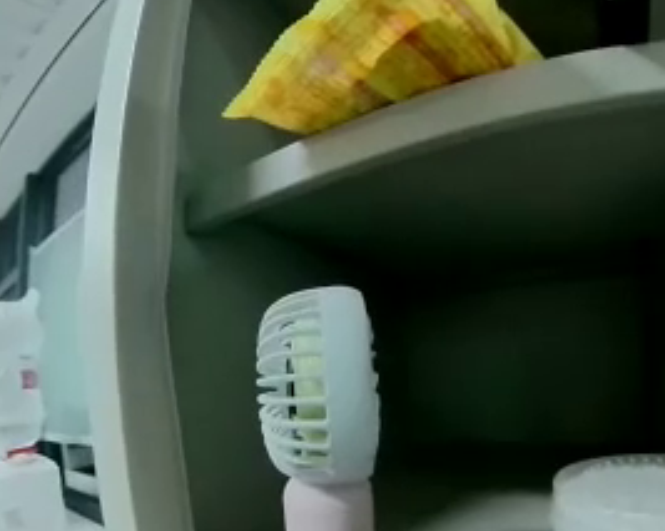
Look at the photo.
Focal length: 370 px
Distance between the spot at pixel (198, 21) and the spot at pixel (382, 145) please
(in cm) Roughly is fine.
19
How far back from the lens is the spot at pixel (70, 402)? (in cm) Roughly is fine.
175
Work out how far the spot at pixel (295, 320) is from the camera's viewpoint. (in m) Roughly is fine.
0.10
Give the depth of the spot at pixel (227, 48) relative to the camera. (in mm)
272
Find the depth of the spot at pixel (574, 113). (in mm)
122
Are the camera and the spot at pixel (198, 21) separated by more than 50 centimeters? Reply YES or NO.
NO.
